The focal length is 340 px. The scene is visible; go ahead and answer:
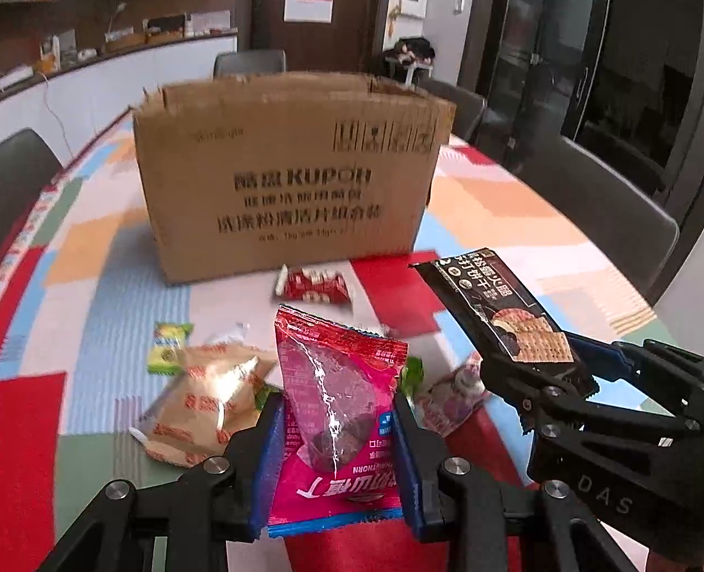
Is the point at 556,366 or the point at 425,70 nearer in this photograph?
the point at 556,366

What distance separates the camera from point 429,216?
39.5 cm

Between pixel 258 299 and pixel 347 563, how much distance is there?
0.197 metres

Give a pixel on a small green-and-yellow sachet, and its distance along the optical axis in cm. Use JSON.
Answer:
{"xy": [167, 347], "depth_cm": 20.2}

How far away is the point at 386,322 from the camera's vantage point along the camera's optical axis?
0.849ft

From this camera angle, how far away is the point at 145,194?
0.648 feet

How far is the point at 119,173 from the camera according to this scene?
42.9 centimetres

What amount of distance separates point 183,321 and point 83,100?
1.904m

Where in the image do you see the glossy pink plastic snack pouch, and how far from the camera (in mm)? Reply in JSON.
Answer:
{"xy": [336, 411], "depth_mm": 106}

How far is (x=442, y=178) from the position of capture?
1.630 feet

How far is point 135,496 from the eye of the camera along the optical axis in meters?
0.057

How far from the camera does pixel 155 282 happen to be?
26.1 cm

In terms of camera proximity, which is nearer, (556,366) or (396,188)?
(556,366)

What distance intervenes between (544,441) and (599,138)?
3.203 metres

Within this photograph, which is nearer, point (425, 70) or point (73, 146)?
point (73, 146)

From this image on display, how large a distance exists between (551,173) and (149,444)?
76.3 centimetres

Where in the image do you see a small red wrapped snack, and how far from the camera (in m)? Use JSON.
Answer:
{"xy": [313, 284], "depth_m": 0.256}

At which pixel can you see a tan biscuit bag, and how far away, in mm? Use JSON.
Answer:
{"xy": [199, 402], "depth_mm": 144}

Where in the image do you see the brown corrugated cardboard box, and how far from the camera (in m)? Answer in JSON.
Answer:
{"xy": [290, 184], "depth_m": 0.234}

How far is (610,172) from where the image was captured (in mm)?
495

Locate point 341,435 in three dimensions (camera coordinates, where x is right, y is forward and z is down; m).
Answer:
(-0.003, 0.103, 0.048)

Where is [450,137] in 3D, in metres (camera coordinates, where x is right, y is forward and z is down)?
(0.225, 0.701, -0.341)
